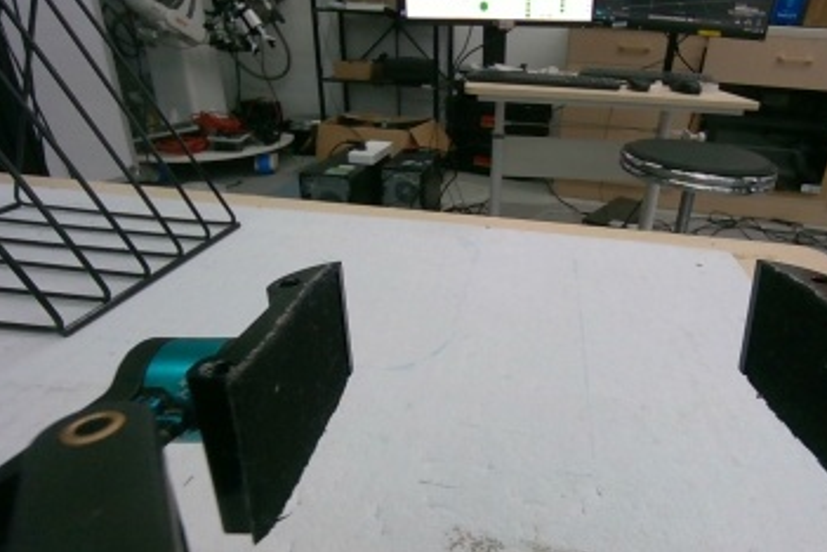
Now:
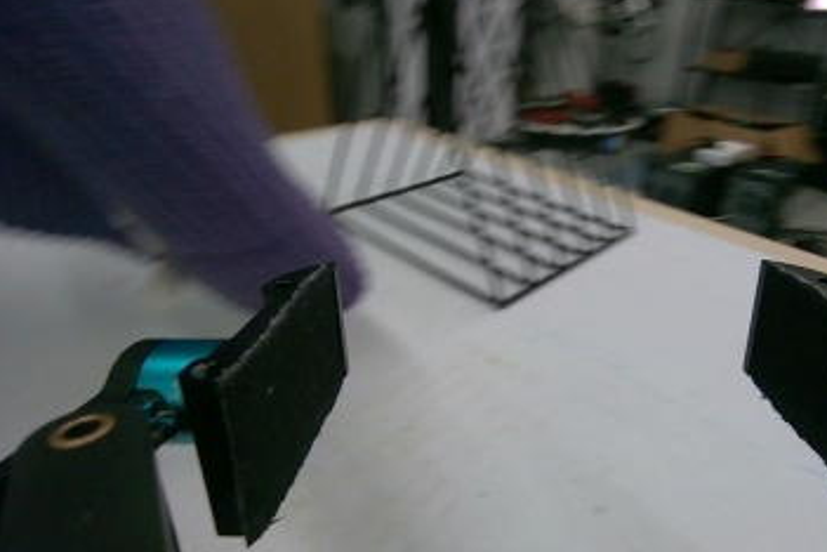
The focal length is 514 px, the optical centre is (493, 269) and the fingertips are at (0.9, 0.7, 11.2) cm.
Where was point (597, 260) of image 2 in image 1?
[196, 259]
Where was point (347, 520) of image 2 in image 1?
out of view
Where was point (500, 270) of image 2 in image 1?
[64, 293]
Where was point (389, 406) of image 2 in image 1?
out of view
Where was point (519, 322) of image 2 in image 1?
[95, 340]
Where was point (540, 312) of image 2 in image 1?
[125, 324]
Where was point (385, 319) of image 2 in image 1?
out of view
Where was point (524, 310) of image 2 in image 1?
[101, 327]
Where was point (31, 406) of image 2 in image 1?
out of view
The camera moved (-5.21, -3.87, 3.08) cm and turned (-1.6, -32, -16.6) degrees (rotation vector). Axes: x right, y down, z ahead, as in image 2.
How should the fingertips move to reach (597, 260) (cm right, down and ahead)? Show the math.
Same point in image 1: (196, 259)
Lens distortion: small
With the camera's turn undone = (196, 259) rotated by (1.6, 32, 16.6) degrees = (522, 212)
Shift in x = 522 − 597 = -75 px
Pixels from centre = 522 − 493 = 29 px
Depth = (focal length × move right − pixels from centre × move ahead) ÷ shift = (514 × (-5.21) − 29 × 3.08) ÷ (-75) = (-2677.94 − 89.32) ÷ (-75) = -2767.26 ÷ (-75) = 36.9 cm
Right of the camera = (x − centre x) × depth ÷ focal length = (597 − 493) × 36.9 ÷ 514 = 7.5 cm
Down from the camera = (y − centre y) × depth ÷ focal length = (260 − 269) × 36.9 ÷ 514 = -0.6 cm
From the fingertips = (right, down, depth) − fingertips = (7.5, -0.6, 36.9) − (0.9, 0.7, 11.2) = (6.6, -1.3, 25.7) cm
Between the fingers? no
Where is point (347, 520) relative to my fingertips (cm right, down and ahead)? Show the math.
Same point in image 1: out of view, so can't triangulate
Estimated depth ≈ 18.5 cm
Right of the camera = (x − centre x) × depth ÷ focal length = (347 − 493) × 18.5 ÷ 514 = -5.3 cm
Down from the camera = (y − centre y) × depth ÷ focal length = (520 − 269) × 18.5 ÷ 514 = 9.0 cm
From the fingertips = (right, down, depth) − fingertips = (-5.3, 9.0, 18.5) − (0.9, 0.7, 11.2) = (-6.2, 8.3, 7.3) cm
Between the fingers? no
